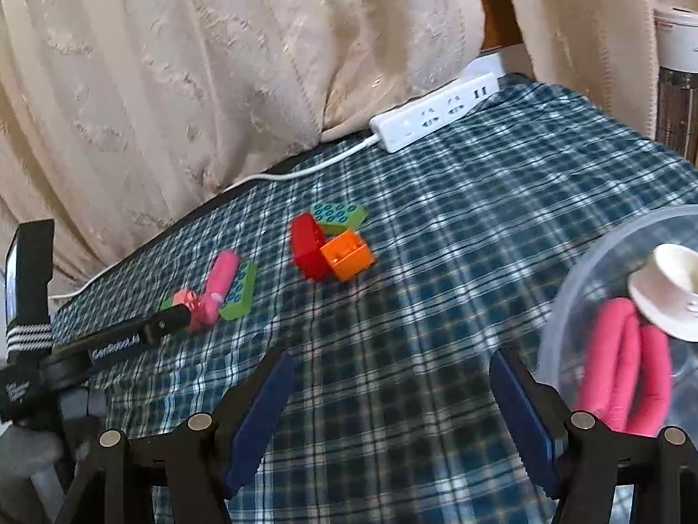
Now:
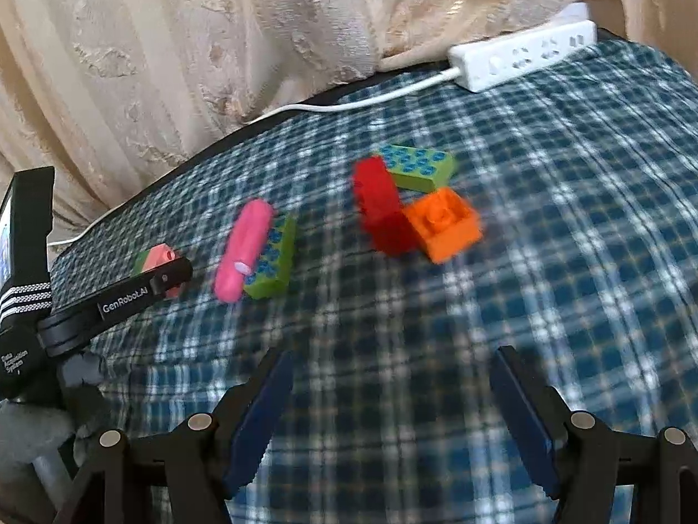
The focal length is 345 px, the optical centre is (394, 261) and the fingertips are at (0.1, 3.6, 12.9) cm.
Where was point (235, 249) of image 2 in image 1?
[211, 286]
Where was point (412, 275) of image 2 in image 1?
[329, 292]
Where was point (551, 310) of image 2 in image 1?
[417, 303]
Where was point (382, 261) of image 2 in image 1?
[311, 285]
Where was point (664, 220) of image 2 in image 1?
[518, 227]
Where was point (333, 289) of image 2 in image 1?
[278, 307]
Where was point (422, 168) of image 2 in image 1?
[339, 218]
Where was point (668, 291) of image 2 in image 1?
[513, 279]
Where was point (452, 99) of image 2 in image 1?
[374, 161]
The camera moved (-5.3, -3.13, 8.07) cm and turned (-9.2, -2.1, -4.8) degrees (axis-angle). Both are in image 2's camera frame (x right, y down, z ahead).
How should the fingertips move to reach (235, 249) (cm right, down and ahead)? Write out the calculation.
Match in image 1: (211, 286)
Lens distortion: significant, but it mostly cancels in the depth
Without the rotation = (211, 286) rotated by (9.2, 2.1, 4.8) degrees = (227, 216)
Parallax in y = 216 − 249 = -33 px
Pixels from centre = 216 − 261 = -45 px
Depth = (focal length × move down − pixels from centre × move ahead) ÷ parallax = (345 × (-3.13) − (-45) × 8.07) ÷ (-33) = (-1079.85 − (-363.15)) ÷ (-33) = -716.7 ÷ (-33) = 21.7 cm
Right of the camera ≈ -10.8 cm
Down from the camera ≈ -0.8 cm
Offset = (right, down, depth) − fingertips = (-10.8, -0.8, 21.7) − (0.1, 3.6, 12.9) = (-10.9, -4.4, 8.8) cm
If I closed now, would that point be between the fingertips? no
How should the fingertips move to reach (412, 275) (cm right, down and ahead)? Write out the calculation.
Match in image 1: (329, 292)
Lens distortion: small
Without the rotation = (329, 292) rotated by (9.2, 2.1, 4.8) degrees = (342, 232)
Parallax in x = 342 − 412 = -70 px
Pixels from centre = 342 − 394 = -52 px
Depth = (focal length × move right − pixels from centre × move ahead) ÷ parallax = (345 × (-5.3) − (-52) × 8.07) ÷ (-70) = (-1828.5 − (-419.64)) ÷ (-70) = -1408.86 ÷ (-70) = 20.1 cm
Right of the camera = (x − centre x) × depth ÷ focal length = (412 − 394) × 20.1 ÷ 345 = 1.0 cm
Down from the camera = (y − centre y) × depth ÷ focal length = (275 − 261) × 20.1 ÷ 345 = 0.8 cm
Offset = (right, down, depth) − fingertips = (1.0, 0.8, 20.1) − (0.1, 3.6, 12.9) = (0.9, -2.8, 7.2) cm
If I closed now, would that point be between the fingertips? no
